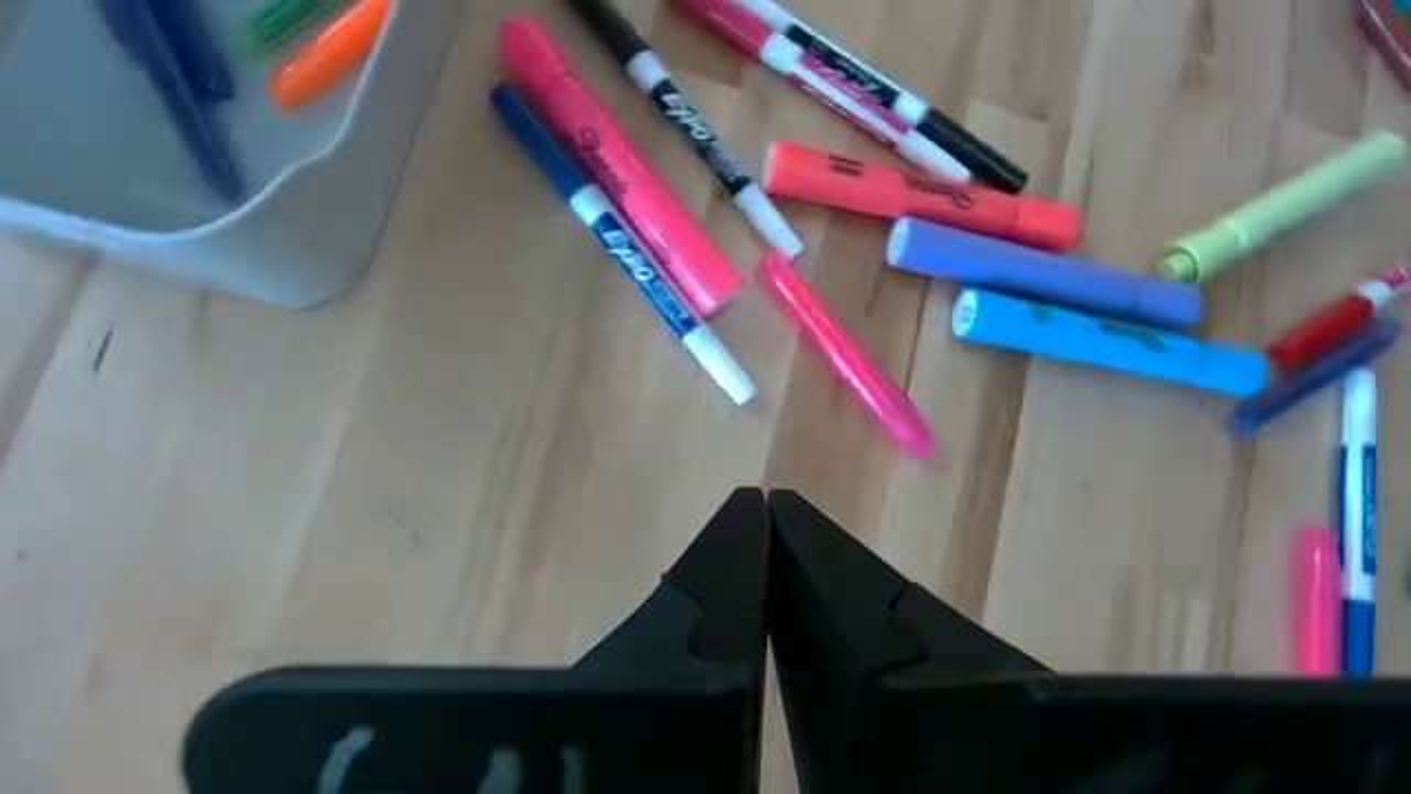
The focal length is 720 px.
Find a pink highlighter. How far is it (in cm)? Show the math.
Location: (885, 398)
Edges: (762, 260), (931, 452)
Size in the image = sqrt((931 - 762)**2 + (452 - 260)**2) = 256 px
Physical size ~ 8.9 cm
Depth = focal length * physical size / size in the image = 720 * 8.9 / 256 = 25.0 cm
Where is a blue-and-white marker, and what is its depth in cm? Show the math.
Location: (585, 197)
Edges: (496, 87), (747, 400)
Size in the image = sqrt((747 - 496)**2 + (400 - 87)**2) = 401 px
Physical size ~ 13.5 cm
Depth = focal length * physical size / size in the image = 720 * 13.5 / 401 = 24.2 cm
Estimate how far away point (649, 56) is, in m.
0.250
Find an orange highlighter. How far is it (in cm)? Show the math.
Location: (821, 177)
Edges: (765, 165), (1081, 230)
Size in the image = sqrt((1081 - 765)**2 + (230 - 165)**2) = 323 px
Physical size ~ 11.8 cm
Depth = focal length * physical size / size in the image = 720 * 11.8 / 323 = 26.3 cm
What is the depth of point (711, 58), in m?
0.265
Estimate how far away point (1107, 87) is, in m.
0.290
